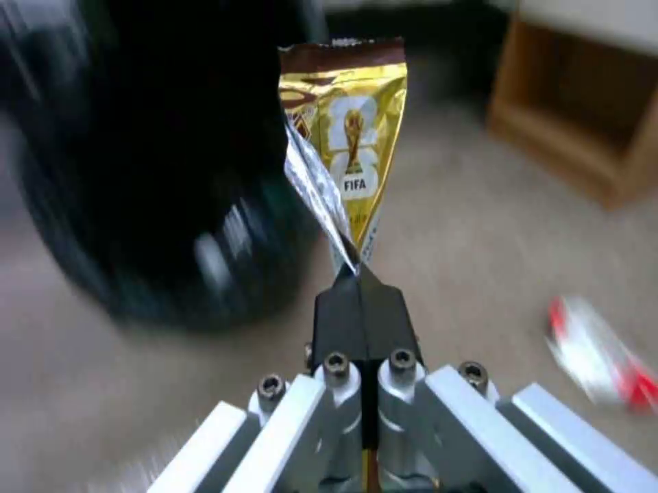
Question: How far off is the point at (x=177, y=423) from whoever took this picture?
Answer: 431 mm or so.

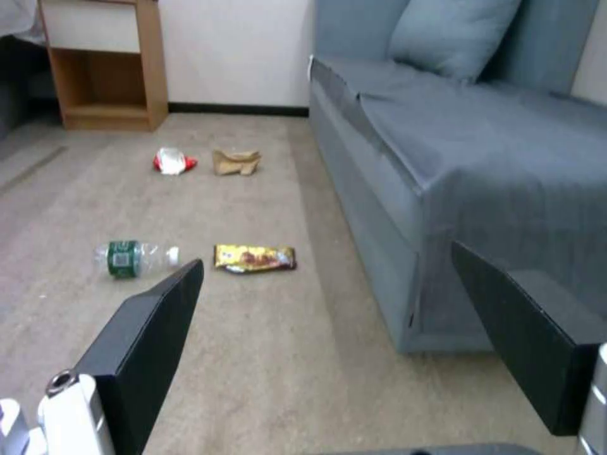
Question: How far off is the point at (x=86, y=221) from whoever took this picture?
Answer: 882 mm or so.

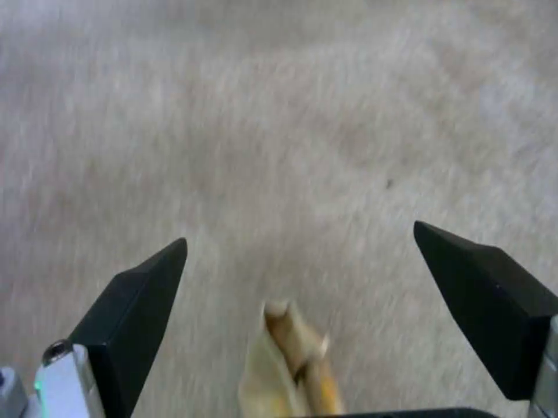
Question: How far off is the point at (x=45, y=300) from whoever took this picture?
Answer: 225 mm or so.

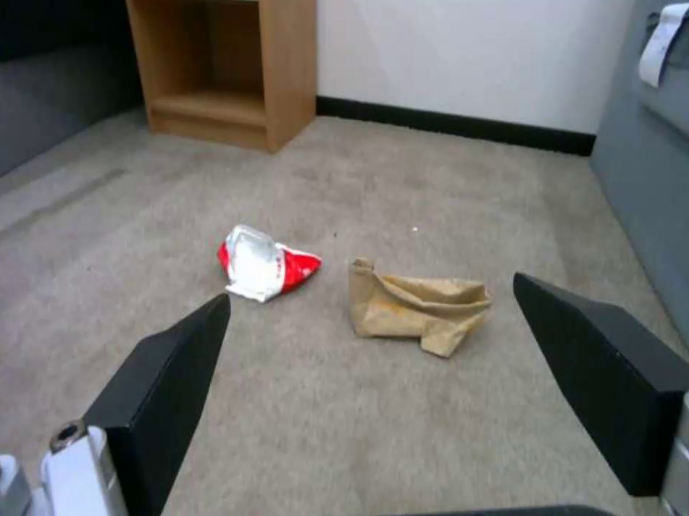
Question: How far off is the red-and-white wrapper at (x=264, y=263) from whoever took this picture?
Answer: 536 mm or so.

